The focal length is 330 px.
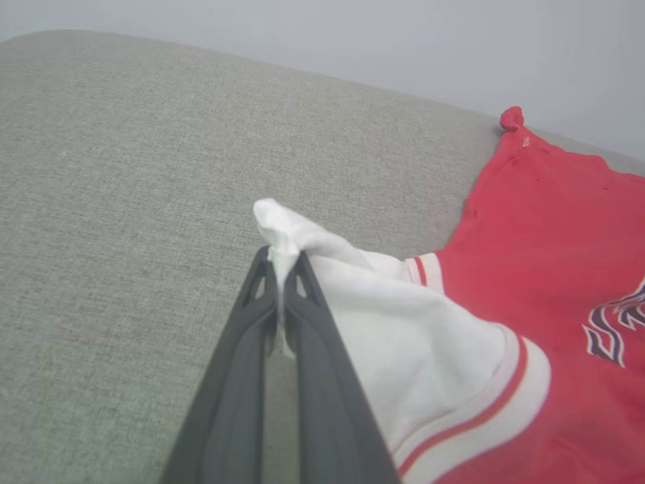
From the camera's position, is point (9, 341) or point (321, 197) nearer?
point (9, 341)

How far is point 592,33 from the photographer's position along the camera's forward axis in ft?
1.59

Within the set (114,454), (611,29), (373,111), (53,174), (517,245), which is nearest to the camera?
(114,454)

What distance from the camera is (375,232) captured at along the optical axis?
207 millimetres

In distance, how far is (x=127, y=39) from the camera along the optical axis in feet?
1.12

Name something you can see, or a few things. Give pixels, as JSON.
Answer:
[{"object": "white cloth", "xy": [281, 222]}]

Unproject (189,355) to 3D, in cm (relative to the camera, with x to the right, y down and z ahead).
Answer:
(-5.7, 4.9, 13.8)

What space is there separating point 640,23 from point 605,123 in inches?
6.36

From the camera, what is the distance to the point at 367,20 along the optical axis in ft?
1.59

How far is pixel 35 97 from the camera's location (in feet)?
0.74

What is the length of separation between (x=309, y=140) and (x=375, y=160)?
0.178ft

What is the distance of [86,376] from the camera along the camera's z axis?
4.84 inches

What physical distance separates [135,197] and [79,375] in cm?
9.9

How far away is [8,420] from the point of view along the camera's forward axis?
0.11 meters

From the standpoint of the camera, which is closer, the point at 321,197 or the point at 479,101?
the point at 321,197

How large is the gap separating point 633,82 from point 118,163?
74.4 centimetres

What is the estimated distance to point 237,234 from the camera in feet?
0.59

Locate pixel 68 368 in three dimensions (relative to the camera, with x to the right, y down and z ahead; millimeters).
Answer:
(-103, 52, 123)
